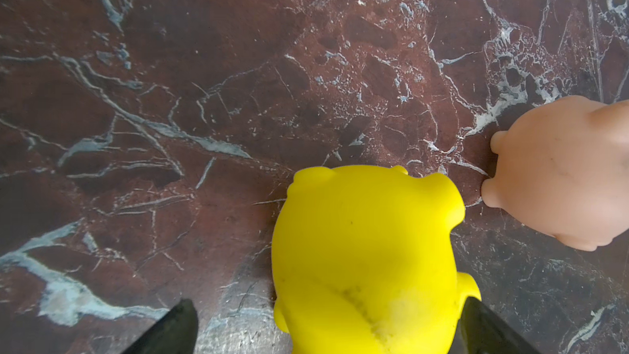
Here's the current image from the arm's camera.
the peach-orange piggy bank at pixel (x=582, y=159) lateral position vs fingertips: right 192 mm
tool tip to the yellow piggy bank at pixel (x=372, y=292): 25 mm
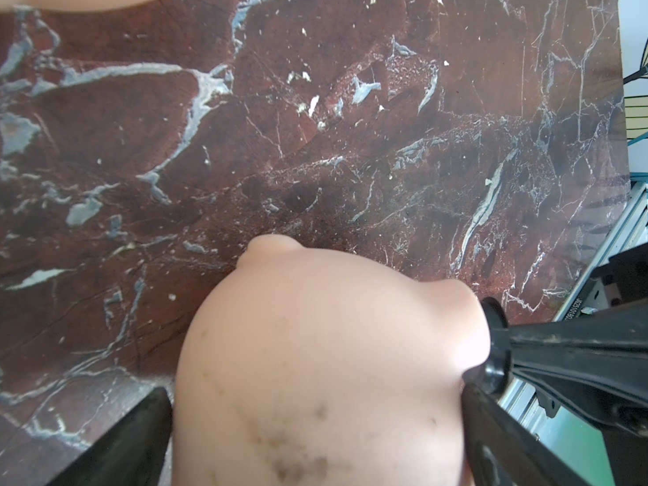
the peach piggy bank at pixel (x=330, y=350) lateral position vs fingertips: right 5 mm
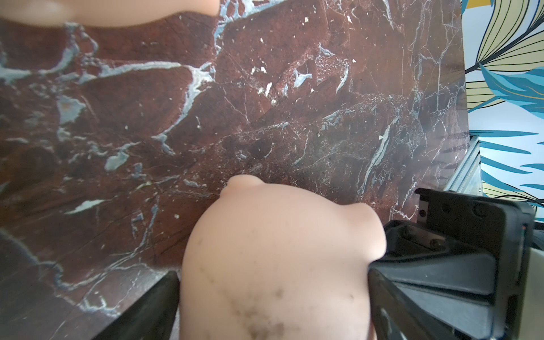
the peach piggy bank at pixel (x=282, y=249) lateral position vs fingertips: right 4 mm
